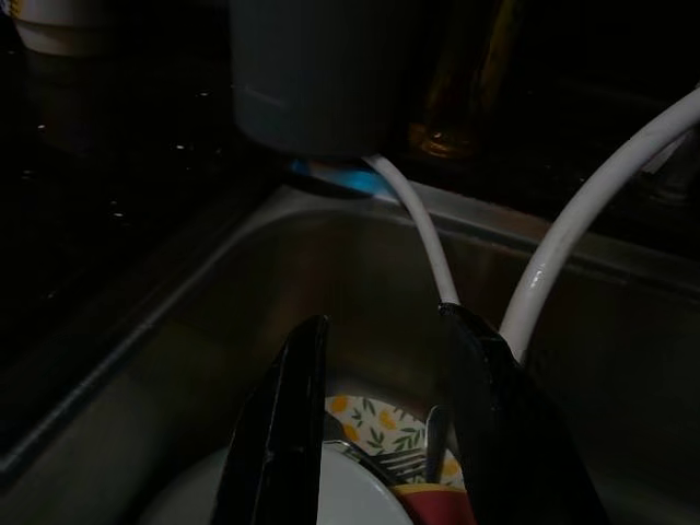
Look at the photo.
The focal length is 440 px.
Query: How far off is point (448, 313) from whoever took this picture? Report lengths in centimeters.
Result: 10.6 cm
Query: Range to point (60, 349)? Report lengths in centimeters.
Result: 15.6 cm
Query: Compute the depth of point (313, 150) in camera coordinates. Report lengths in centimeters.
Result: 25.8 cm
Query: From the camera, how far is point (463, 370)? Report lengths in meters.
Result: 0.091 m
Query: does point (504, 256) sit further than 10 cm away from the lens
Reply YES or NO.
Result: YES
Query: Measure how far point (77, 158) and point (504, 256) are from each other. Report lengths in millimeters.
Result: 239 mm
